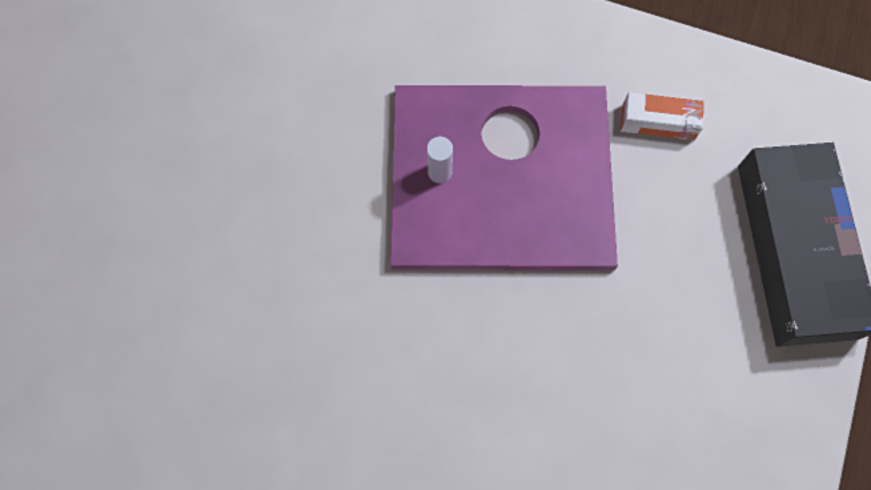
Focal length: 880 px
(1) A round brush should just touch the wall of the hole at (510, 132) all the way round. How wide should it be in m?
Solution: 0.05
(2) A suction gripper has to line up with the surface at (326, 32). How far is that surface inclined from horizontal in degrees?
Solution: 0
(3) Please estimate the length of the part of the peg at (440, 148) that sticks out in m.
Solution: 0.05
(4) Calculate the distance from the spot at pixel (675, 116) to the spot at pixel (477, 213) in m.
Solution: 0.18
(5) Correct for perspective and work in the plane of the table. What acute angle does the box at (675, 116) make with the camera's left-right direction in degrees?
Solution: 8
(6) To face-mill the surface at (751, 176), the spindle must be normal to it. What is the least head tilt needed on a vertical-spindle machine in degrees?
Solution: 89
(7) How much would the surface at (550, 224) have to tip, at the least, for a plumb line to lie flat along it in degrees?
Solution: 90
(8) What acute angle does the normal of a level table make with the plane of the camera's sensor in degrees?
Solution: 73
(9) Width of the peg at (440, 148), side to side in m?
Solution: 0.02
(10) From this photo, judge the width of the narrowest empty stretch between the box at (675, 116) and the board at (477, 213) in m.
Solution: 0.01
